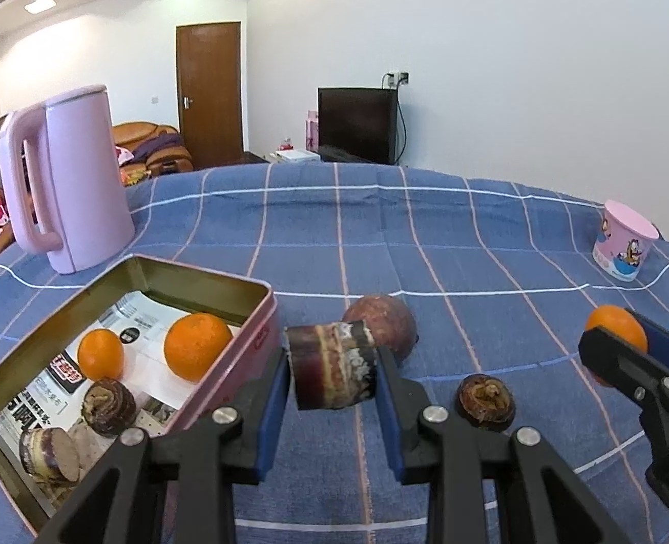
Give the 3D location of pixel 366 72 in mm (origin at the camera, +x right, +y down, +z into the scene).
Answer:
(202, -1257, 1684)

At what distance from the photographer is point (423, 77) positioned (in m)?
1.333

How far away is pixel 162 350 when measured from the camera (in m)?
0.198

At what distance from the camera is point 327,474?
0.134 metres

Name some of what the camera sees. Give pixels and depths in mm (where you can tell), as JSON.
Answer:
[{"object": "pink tin box", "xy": [257, 336], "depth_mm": 170}, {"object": "blue checked cloth", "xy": [390, 244], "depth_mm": 342}, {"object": "pink kettle", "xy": [67, 177]}, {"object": "round purple-brown fruit", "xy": [382, 328], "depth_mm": 175}]

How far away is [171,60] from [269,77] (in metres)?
1.435

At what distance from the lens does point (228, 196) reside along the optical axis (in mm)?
377

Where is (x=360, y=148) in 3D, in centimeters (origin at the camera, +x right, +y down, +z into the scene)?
(15.1, -71.5, 172.3)

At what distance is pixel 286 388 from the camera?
103 mm

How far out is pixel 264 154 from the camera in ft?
11.637

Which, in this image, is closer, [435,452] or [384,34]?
[435,452]

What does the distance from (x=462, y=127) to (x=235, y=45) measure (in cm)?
360.2

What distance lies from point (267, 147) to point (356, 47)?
6.490ft

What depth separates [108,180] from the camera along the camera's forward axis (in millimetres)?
292

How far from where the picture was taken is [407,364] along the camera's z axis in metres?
0.199

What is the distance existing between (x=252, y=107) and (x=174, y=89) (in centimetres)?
108.5

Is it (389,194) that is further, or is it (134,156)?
(134,156)

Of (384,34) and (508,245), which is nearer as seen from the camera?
(508,245)
